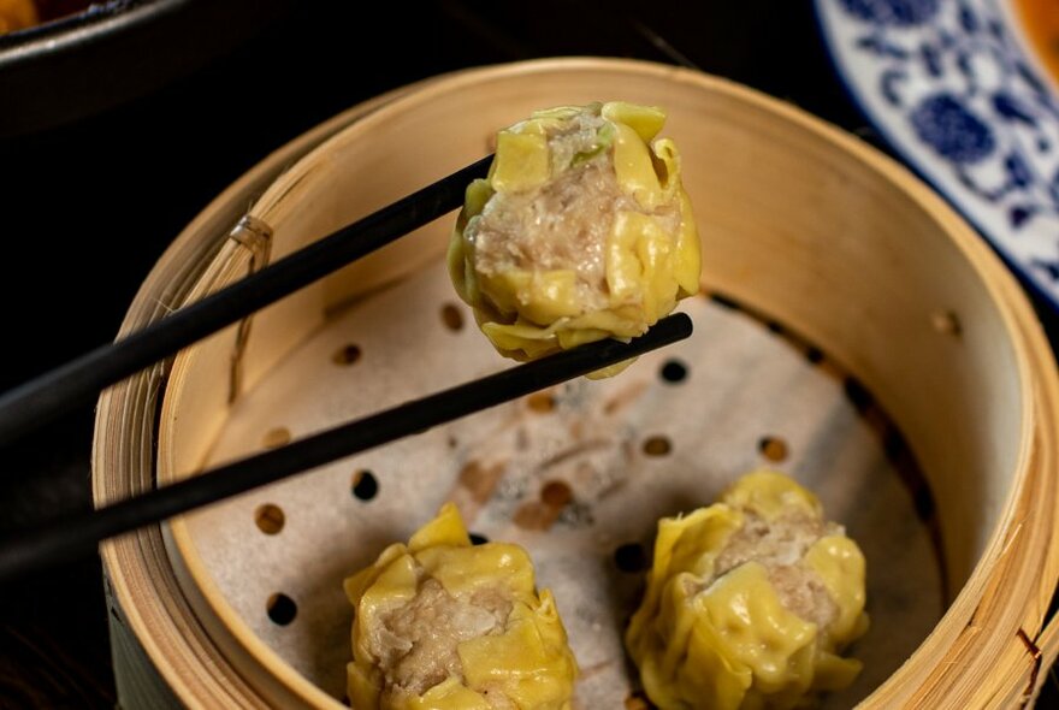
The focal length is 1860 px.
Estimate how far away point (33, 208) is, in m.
0.369
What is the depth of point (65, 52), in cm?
32.0
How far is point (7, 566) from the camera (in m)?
0.237
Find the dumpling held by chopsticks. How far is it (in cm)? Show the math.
Location: (575, 231)
Endpoints: (493, 344), (662, 111)
Apparent span = sqrt((662 - 493)^2 + (344 - 111)^2) = 288 px
Real span: about 4.4 cm
Distance from the camera = focal length * real span / apparent span = 1860 * 4.4 / 288 = 28.4 cm
